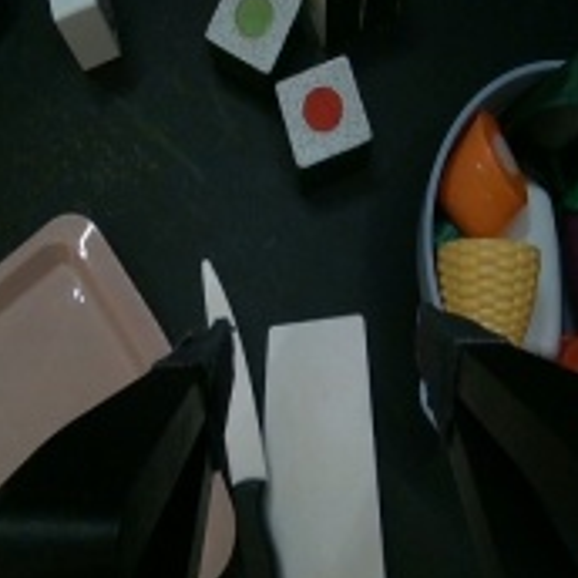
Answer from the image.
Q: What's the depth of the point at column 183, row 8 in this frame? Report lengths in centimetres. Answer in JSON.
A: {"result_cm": 30}
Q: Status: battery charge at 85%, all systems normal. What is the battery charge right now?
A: 85%
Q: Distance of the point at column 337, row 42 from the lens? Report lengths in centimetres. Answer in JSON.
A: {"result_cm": 29}
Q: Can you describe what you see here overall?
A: A gripper's two dark fingers reach in over a knife with a pale blade and a flat white rectangular piece. A pinkish tray is on the left, and a container on the right holds colourful items, including a yellow piece that looks like corn. A few pale blocks, some with coloured dots, are near the top.
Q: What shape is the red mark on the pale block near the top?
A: The red mark is round, like a filled-in dot.
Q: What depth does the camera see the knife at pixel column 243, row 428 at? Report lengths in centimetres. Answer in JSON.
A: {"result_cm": 25}
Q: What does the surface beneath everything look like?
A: It is a very dark, nearly black surface.
